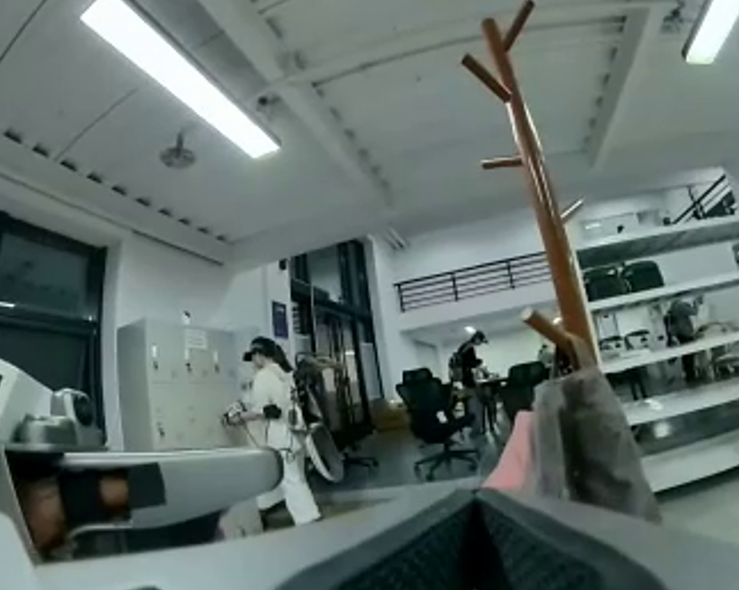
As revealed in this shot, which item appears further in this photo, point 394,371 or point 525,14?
point 394,371

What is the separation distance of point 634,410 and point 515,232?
4017 millimetres

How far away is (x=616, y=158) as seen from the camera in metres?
2.367

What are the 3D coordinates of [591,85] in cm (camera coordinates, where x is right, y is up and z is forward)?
(136.8, 145.7, 179.3)

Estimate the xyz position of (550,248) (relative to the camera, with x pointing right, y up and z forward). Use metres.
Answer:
(0.217, 0.061, 0.379)

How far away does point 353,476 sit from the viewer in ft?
10.898

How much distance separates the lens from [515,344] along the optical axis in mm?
5866

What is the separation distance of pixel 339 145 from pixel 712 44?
2.215 m

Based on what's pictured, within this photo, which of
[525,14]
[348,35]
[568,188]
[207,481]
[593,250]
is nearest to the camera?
[207,481]

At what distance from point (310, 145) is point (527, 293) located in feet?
13.531

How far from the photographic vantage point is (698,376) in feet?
11.091

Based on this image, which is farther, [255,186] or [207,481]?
[255,186]

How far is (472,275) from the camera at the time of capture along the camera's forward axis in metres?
5.485

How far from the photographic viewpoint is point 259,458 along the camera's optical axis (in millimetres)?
160

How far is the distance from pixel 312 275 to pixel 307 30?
3944mm

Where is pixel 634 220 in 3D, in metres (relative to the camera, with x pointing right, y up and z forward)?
(4.909, 1.548, 5.196)

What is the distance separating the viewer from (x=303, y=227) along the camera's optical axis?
3.463 metres

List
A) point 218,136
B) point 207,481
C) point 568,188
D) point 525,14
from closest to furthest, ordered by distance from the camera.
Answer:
point 207,481 < point 525,14 < point 218,136 < point 568,188

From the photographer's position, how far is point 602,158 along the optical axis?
228.2 cm

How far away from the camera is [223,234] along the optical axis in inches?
141.34

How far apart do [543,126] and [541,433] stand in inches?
104.89

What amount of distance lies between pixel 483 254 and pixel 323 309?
2668mm
